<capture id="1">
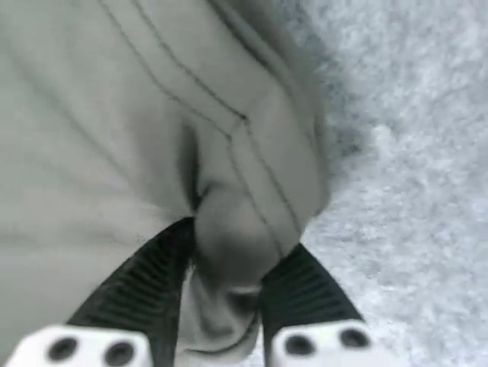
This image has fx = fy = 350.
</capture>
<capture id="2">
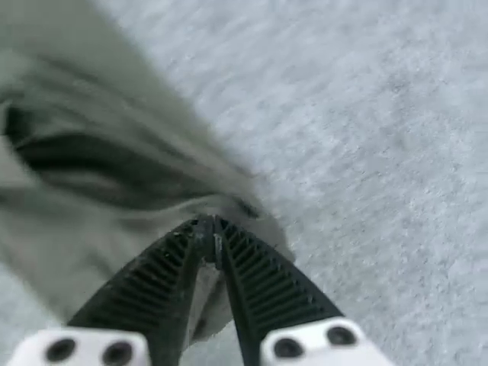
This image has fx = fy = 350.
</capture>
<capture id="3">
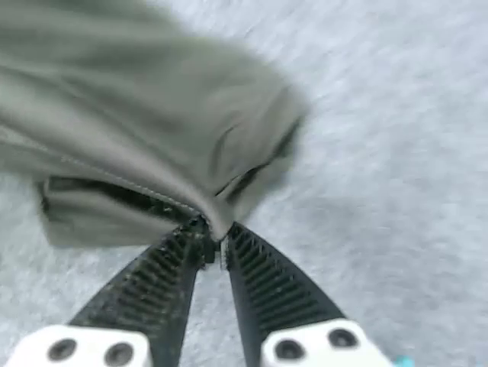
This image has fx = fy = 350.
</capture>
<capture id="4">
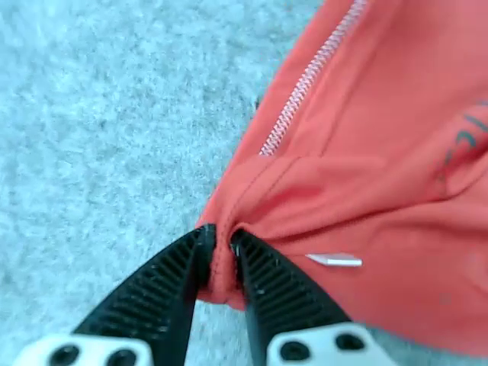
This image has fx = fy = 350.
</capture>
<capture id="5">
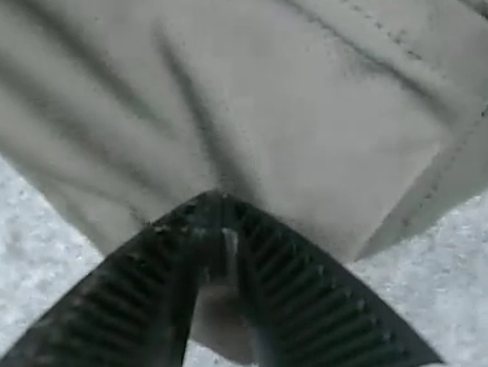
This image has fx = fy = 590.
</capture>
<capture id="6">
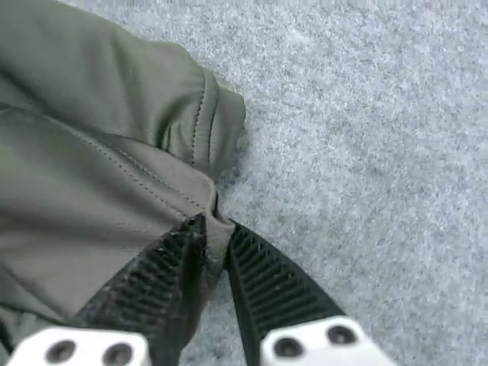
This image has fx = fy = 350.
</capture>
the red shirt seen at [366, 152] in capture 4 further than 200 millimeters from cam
nope
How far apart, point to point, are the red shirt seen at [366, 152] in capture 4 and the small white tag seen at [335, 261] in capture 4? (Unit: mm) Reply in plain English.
The real-world distance between the red shirt seen at [366, 152] in capture 4 and the small white tag seen at [335, 261] in capture 4 is approximately 48 millimeters.
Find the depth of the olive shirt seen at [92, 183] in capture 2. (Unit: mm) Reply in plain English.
The distance between the lens and the olive shirt seen at [92, 183] in capture 2 is 159 millimeters.
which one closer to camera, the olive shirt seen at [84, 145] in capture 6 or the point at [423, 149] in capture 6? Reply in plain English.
Checking the olive shirt seen at [84, 145] in capture 6 against the point at [423, 149] in capture 6, the one with less depth is the olive shirt seen at [84, 145] in capture 6.
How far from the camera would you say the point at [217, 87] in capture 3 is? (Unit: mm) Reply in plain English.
The point at [217, 87] in capture 3 is at a depth of 232 millimeters.
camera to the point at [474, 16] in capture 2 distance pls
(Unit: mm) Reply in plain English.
The distance from the camera to the point at [474, 16] in capture 2 is 192 millimeters.
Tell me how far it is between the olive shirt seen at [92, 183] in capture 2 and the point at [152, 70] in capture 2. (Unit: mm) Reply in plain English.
The distance from the olive shirt seen at [92, 183] in capture 2 to the point at [152, 70] in capture 2 is 58 millimeters.
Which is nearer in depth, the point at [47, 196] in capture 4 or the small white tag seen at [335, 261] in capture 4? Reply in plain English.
From the camera's viewpoint, the closer of the point at [47, 196] in capture 4 and the small white tag seen at [335, 261] in capture 4 is the small white tag seen at [335, 261] in capture 4.
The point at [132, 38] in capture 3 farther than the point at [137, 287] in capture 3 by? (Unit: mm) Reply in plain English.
The extra depth of the point at [132, 38] in capture 3 over the point at [137, 287] in capture 3 is 122 millimeters.
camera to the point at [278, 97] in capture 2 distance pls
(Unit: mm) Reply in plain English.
Seen from the camera, the point at [278, 97] in capture 2 lies at a depth of 176 millimeters.
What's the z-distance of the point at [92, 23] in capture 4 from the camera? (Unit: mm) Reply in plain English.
Seen from the camera, the point at [92, 23] in capture 4 lies at a depth of 165 millimeters.
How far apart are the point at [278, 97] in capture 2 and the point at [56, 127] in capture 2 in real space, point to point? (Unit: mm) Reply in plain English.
Between the point at [278, 97] in capture 2 and the point at [56, 127] in capture 2, the distance is 103 millimeters.
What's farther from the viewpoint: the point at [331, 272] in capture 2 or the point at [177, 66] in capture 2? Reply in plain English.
Of the point at [331, 272] in capture 2 and the point at [177, 66] in capture 2, the camera is farther from the point at [331, 272] in capture 2.
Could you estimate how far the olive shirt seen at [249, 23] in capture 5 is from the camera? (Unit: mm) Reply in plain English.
The olive shirt seen at [249, 23] in capture 5 appears at a camera distance of 117 millimeters.
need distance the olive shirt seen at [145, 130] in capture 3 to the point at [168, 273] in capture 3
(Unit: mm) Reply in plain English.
Going straight from the olive shirt seen at [145, 130] in capture 3 to the point at [168, 273] in capture 3 covers 141 millimeters.
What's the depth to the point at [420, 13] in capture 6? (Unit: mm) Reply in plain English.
From the lens, the point at [420, 13] in capture 6 is about 215 millimeters away.
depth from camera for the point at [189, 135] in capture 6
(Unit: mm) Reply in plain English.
The depth of the point at [189, 135] in capture 6 is 158 millimeters.
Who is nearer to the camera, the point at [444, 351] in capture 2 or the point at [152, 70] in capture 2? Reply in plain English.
Of the two, the point at [444, 351] in capture 2 and the point at [152, 70] in capture 2, the one nearest the camera is the point at [152, 70] in capture 2.
